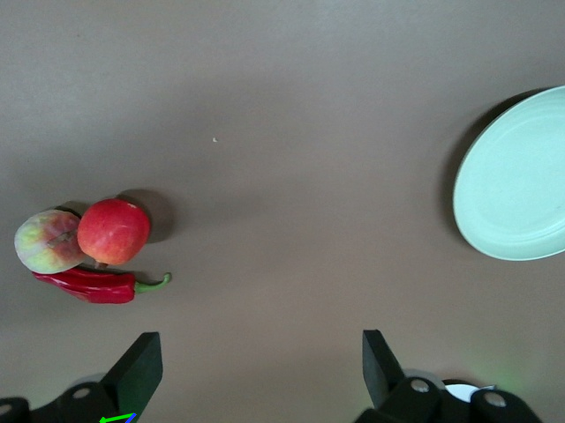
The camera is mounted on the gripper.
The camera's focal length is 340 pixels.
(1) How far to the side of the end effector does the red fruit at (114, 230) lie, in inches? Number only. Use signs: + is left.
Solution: +7.1
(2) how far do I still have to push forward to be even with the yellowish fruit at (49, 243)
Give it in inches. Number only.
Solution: 9.1
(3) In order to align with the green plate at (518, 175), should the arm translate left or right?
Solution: right
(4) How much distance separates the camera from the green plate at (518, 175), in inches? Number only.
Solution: 16.8
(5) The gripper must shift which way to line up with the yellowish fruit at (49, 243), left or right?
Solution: left
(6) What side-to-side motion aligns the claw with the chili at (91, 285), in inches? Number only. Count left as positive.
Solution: +9.6
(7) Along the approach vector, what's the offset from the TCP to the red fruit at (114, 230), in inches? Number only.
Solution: 8.9
